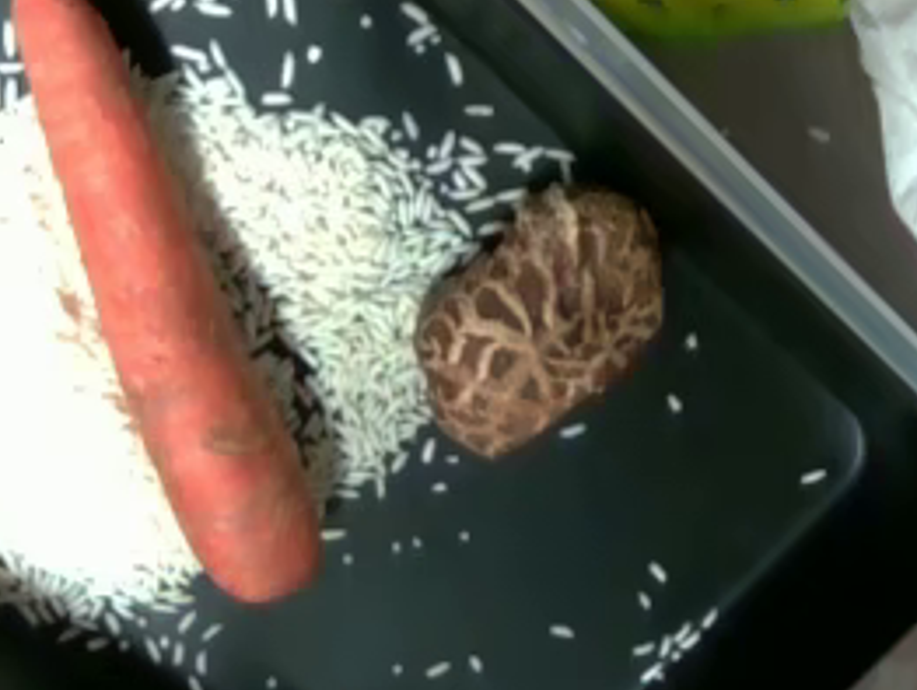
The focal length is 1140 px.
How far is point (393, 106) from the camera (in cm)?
24.0
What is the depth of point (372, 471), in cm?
26.8
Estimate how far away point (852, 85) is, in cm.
25.8
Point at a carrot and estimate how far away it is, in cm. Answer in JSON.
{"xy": [218, 443], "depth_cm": 22.9}
